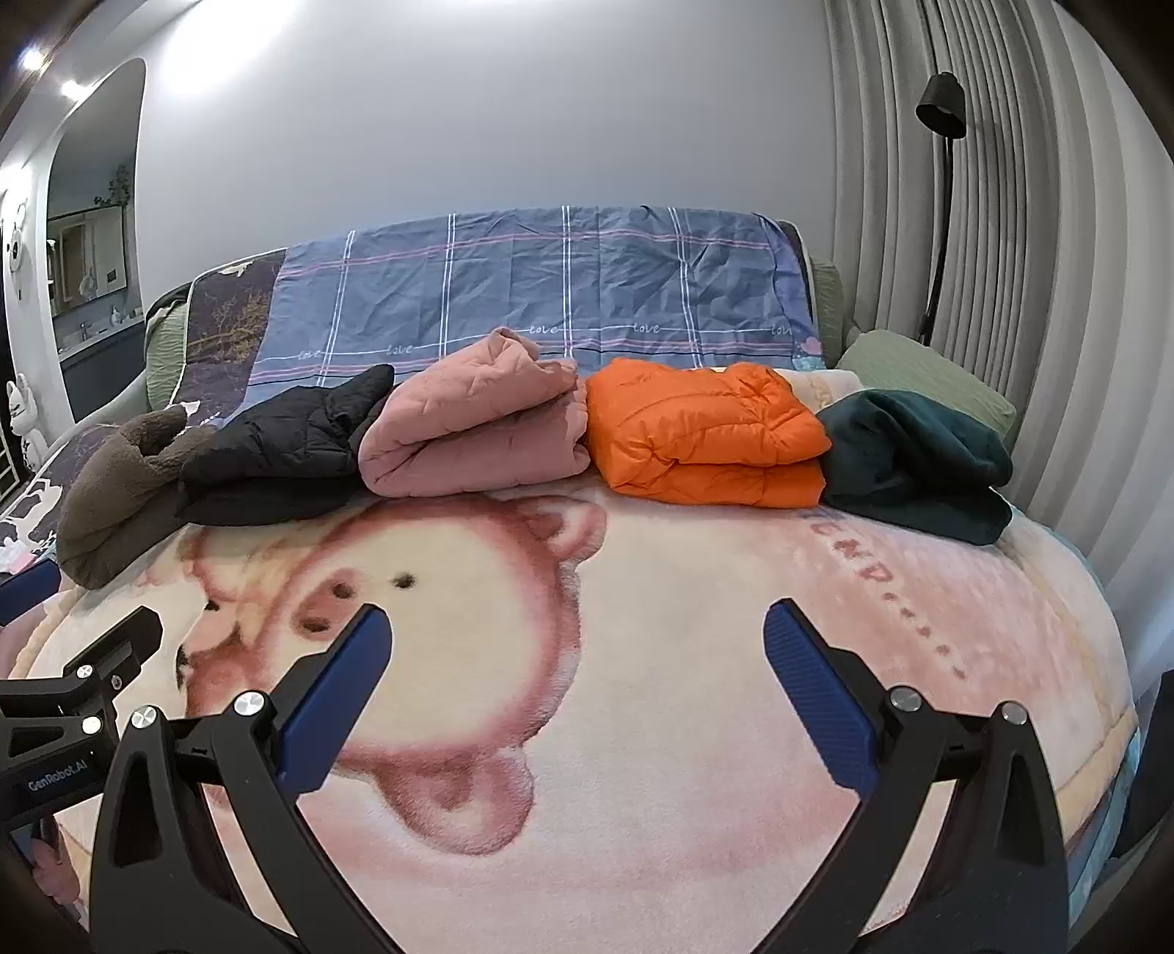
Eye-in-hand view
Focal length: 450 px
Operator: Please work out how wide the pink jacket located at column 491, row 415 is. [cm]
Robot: About 22.6 centimetres.
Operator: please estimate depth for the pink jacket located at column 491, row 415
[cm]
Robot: About 45.2 centimetres.
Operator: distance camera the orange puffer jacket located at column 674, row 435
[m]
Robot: About 0.425 metres.
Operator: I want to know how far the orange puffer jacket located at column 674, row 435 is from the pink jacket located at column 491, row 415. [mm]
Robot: About 185 millimetres.
